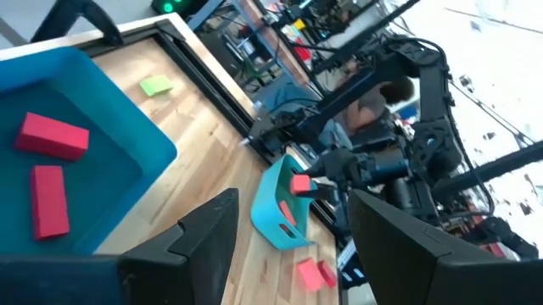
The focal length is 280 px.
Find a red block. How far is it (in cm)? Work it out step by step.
Pixel: (52, 138)
Endpoints: (49, 154), (58, 121)
Apparent size = sqrt((58 - 49)^2 + (154 - 121)^2) = 34 px
Physical size ≈ 3.8 cm
Distance = focal length * physical size / apparent size = 280 * 3.8 / 34 = 31.3 cm
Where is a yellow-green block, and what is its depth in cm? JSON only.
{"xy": [155, 85], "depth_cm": 50.2}
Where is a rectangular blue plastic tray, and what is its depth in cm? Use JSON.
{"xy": [55, 85], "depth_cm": 35.3}
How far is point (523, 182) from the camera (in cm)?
336.9
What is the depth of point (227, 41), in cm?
250.5
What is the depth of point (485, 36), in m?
4.176
